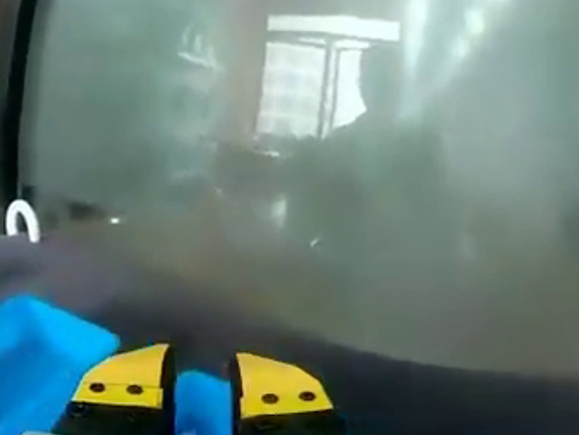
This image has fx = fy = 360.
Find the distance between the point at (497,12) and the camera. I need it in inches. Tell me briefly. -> The point at (497,12) is at a depth of 12.3 in.
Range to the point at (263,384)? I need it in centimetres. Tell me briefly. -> Seen from the camera, the point at (263,384) lies at a depth of 8.9 cm.
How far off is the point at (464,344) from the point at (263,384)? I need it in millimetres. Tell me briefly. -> The point at (263,384) and the point at (464,344) sit about 406 mm from each other.
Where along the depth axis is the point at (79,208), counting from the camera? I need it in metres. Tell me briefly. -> The z-distance from the camera to the point at (79,208) is 0.528 m.
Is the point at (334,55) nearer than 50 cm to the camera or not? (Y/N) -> Y
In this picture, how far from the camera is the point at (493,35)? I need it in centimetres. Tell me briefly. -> From the lens, the point at (493,35) is about 32.2 cm away.
